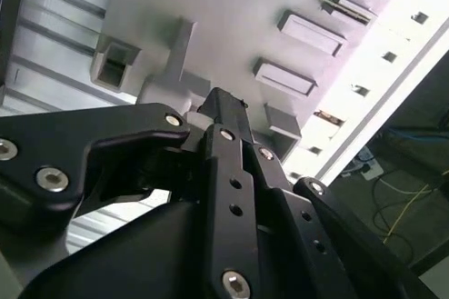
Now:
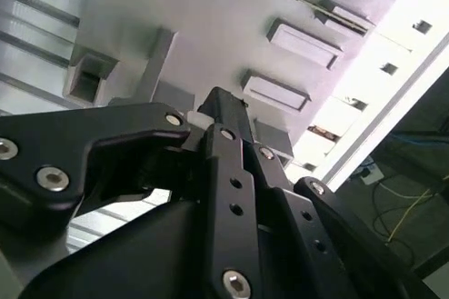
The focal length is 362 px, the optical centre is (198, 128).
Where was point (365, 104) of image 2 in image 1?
[368, 91]
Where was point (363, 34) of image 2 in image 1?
[365, 23]
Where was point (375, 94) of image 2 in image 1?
[377, 81]
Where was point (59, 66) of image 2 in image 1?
[85, 55]
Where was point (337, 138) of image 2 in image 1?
[341, 122]
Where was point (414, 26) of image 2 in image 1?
[413, 17]
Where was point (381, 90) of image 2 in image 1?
[382, 77]
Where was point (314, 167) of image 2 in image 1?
[320, 151]
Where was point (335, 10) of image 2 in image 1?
[341, 1]
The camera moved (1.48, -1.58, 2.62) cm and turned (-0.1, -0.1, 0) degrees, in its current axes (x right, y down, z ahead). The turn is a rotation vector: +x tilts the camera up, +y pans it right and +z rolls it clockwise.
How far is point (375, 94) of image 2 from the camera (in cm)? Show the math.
Same point in image 1: (377, 81)
Lens distortion: small
Without the rotation = (377, 81) rotated by (0.1, 0.1, 0) degrees = (378, 80)
Parallax in y = 80 − 94 = -14 px
Pixels from centre = 80 − 128 = -48 px
Depth = (focal length × move down − pixels from centre × move ahead) / parallax = (362 × (-1.58) − (-48) × 2.62) / (-14) = (-571.96 − (-125.76)) / (-14) = -446.2 / (-14) = 31.9 cm
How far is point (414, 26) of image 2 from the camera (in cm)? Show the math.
Same point in image 1: (413, 17)
Lens distortion: small
Without the rotation = (413, 17) rotated by (0.1, 0.1, 0) degrees = (414, 16)
Parallax in y = 16 − 26 = -10 px
Pixels from centre = 16 − 128 = -112 px
Depth = (focal length × move down − pixels from centre × move ahead) / parallax = (362 × (-1.58) − (-112) × 2.62) / (-10) = (-571.96 − (-293.44)) / (-10) = -278.52 / (-10) = 27.9 cm
